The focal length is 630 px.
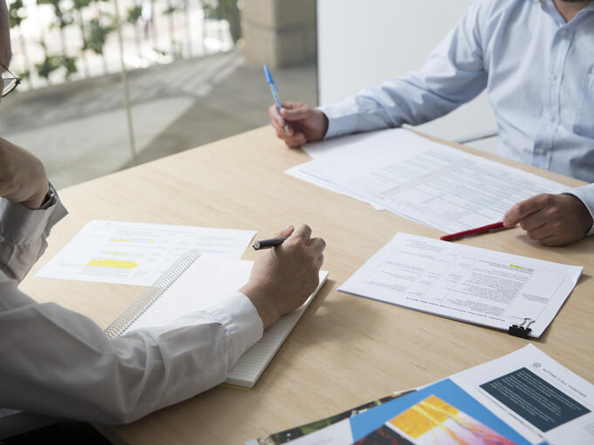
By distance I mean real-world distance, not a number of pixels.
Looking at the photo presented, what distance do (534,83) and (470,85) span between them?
10.6 inches

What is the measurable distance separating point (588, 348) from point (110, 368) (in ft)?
2.39

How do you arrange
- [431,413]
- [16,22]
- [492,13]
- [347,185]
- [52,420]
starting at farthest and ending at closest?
1. [16,22]
2. [492,13]
3. [347,185]
4. [52,420]
5. [431,413]

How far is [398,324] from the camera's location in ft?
3.51

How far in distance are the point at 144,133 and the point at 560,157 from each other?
279 cm

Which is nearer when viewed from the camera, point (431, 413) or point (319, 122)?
point (431, 413)

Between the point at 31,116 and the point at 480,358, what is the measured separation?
11.4 ft

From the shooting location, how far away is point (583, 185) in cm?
153

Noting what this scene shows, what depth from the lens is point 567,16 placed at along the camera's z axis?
178 centimetres

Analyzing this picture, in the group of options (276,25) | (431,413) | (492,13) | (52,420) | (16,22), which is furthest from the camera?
(276,25)

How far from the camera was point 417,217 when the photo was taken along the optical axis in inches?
55.3

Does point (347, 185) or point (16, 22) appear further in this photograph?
point (16, 22)

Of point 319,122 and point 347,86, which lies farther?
point 347,86

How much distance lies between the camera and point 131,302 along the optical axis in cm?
115

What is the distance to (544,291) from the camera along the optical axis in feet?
3.74

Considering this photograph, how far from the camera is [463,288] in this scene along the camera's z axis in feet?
3.76

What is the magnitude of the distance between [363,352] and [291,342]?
119 mm

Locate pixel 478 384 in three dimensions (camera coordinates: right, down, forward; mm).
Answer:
(264, 236, 920)

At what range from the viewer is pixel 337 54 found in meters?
3.67

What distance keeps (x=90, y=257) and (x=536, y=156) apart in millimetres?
1348

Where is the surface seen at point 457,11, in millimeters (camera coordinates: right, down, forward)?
(747, -984, 2955)

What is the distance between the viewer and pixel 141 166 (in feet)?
5.65

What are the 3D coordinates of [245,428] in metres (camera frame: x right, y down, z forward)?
(-0.07, 0.28, 0.87)
